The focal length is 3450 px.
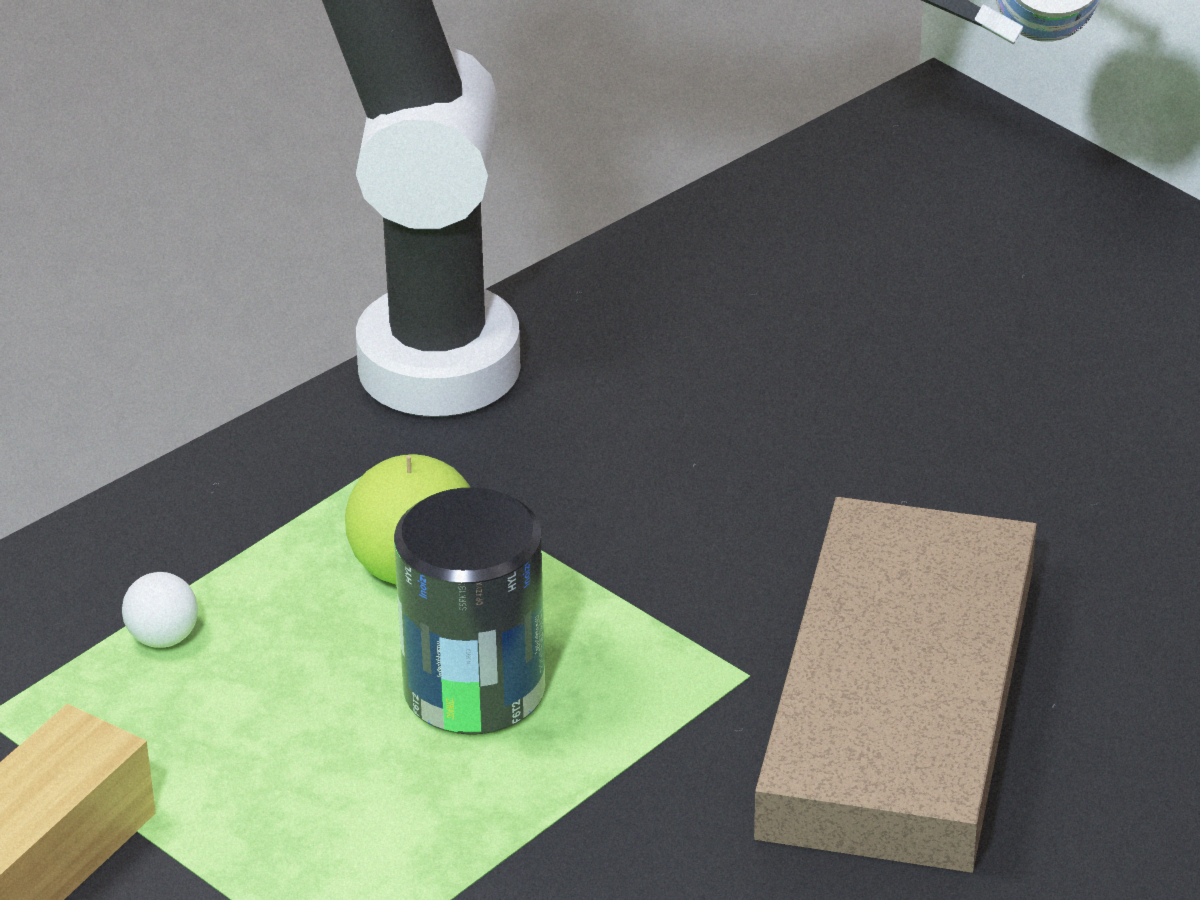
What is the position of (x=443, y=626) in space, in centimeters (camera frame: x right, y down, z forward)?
(-7.8, 8.8, 172.3)

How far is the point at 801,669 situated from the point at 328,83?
181.3 centimetres

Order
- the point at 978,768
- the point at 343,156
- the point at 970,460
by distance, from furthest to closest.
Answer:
the point at 343,156
the point at 970,460
the point at 978,768

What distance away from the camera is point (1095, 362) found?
201.8cm

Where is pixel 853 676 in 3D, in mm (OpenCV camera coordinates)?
(129, 115, 1752)

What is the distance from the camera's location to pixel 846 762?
5.586 ft

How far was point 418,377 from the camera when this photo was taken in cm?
196.1

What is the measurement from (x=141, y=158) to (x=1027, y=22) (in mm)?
1688

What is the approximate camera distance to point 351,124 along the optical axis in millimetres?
3404

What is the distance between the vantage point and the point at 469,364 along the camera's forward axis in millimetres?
1965

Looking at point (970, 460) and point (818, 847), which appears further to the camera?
point (970, 460)

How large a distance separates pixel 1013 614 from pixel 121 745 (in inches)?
18.25

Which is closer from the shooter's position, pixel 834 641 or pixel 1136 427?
pixel 834 641

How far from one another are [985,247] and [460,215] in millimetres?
378

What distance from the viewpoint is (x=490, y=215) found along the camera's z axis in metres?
3.28

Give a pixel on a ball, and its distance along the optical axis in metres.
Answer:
(159, 609), 1.800 metres

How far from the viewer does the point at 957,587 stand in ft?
5.93

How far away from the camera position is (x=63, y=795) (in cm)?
166.7
